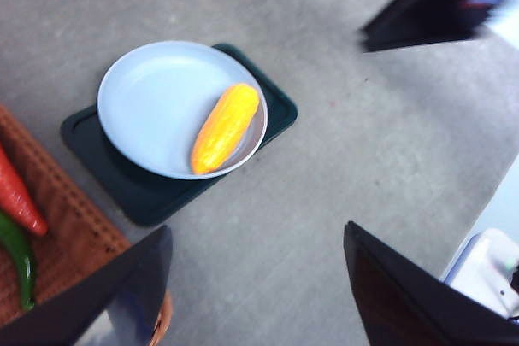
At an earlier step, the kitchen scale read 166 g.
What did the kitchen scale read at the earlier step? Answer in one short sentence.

The kitchen scale read 166 g.

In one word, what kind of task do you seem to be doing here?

Pick-and-place

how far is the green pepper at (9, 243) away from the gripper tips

31.8 cm.

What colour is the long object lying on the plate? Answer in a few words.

Bright yellow.

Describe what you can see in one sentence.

A yellow, vegetable-like object lies on a pale blue plate over a dark tray on a grey surface, with a brown basket holding red and green pepper-like items at the left and dark gripper fingers at the bottom.

